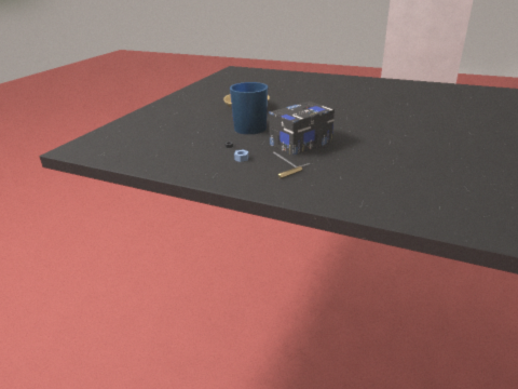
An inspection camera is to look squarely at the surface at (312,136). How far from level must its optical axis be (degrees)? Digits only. 0
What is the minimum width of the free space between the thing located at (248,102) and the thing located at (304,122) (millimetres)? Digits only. 63
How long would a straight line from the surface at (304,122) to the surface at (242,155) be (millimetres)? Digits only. 141
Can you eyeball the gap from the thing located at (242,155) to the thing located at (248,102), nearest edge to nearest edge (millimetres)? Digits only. 116
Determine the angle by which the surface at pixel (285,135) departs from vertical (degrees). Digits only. 0
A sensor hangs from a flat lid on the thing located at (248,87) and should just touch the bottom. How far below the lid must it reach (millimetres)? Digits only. 94
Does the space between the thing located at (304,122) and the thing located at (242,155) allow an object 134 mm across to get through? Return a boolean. false
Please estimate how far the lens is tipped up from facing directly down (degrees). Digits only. 60
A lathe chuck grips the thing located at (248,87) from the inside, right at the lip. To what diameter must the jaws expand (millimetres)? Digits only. 78
